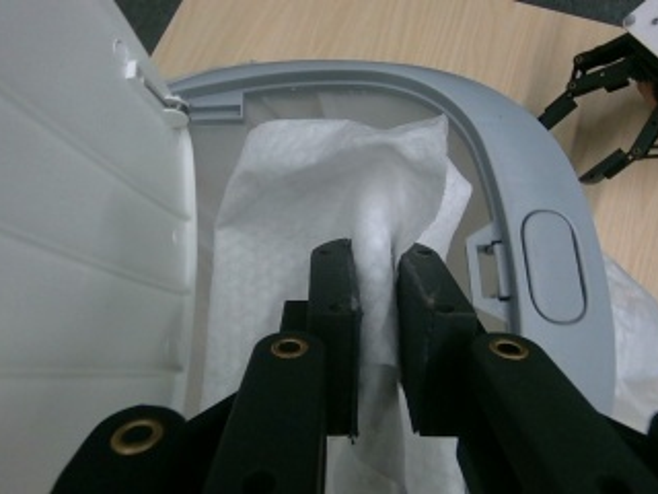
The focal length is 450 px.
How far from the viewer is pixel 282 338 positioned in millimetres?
73

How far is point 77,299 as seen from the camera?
0.130 meters

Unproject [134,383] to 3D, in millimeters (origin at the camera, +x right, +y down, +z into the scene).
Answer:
(-66, 46, 151)

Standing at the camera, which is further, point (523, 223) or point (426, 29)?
point (426, 29)

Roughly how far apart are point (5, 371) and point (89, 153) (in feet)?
0.224

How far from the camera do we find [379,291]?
92 millimetres

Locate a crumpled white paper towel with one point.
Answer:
(348,194)

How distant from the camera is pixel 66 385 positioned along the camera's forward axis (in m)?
0.123

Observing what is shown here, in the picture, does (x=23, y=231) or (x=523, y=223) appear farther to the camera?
(x=523, y=223)

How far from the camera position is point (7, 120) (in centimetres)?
11.0

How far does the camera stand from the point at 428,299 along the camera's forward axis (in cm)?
7.8

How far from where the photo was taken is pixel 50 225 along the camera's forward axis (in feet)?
0.401

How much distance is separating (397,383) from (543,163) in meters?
0.126

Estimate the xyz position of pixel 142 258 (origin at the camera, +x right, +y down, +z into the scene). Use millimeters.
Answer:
(-68, 4, 163)

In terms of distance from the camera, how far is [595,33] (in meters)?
0.473

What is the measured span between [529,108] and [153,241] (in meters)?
0.419

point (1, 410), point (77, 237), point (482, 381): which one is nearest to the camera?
point (482, 381)

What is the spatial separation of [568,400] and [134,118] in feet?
0.534

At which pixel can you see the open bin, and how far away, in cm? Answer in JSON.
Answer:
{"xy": [513, 155], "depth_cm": 17.2}
